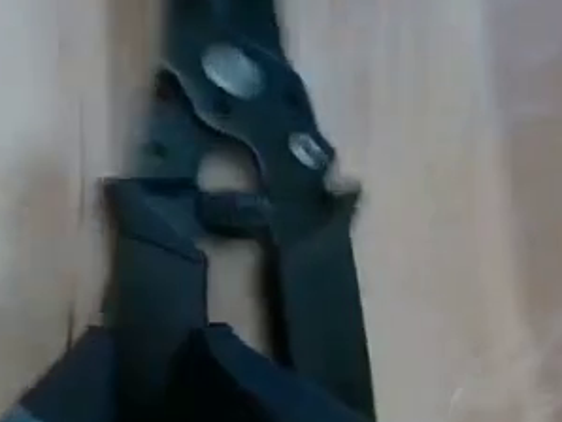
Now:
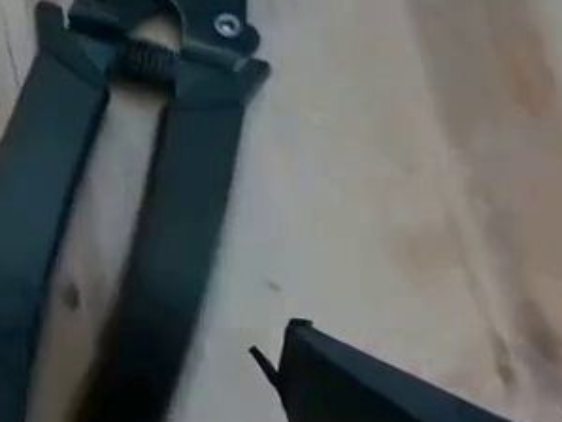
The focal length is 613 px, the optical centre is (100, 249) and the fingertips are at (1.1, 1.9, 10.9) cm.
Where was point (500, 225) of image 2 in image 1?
out of view
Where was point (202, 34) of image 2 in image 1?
[281, 166]
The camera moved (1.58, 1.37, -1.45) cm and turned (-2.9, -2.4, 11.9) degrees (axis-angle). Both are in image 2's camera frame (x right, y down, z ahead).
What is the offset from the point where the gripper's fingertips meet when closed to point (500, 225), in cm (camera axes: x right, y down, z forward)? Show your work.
Match in image 1: out of view, so can't triangulate
Estimated depth: about 13.7 cm
Right of the camera = (x - centre x) * depth / focal length = (500 - 100) * 13.7 / 613 = 8.9 cm
Down from the camera = (y - centre y) * depth / focal length = (225 - 249) * 13.7 / 613 = -0.5 cm
From the fingertips = (right, down, depth) - fingertips = (8.9, -0.5, 13.7) - (1.1, 1.9, 10.9) = (7.8, -2.4, 2.8) cm
Between the fingers? no
